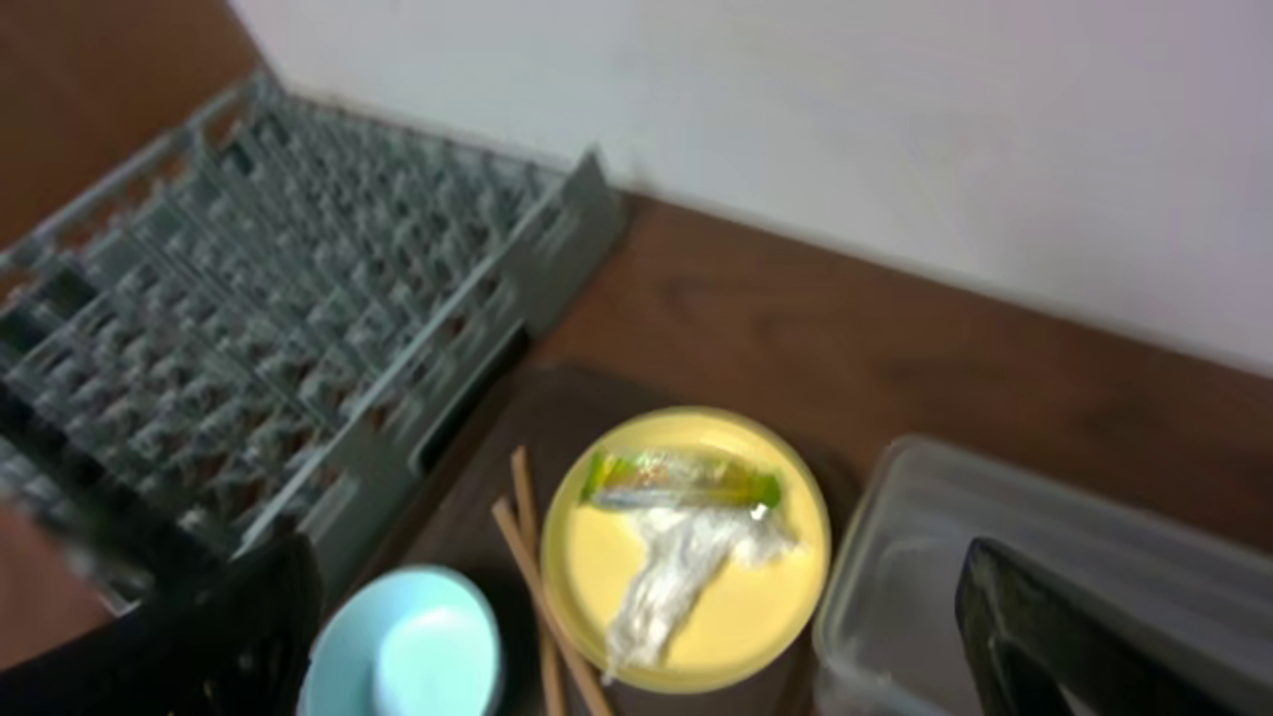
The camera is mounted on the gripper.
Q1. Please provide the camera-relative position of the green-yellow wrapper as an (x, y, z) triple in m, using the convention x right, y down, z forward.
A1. [0.009, 0.088, 0.459]

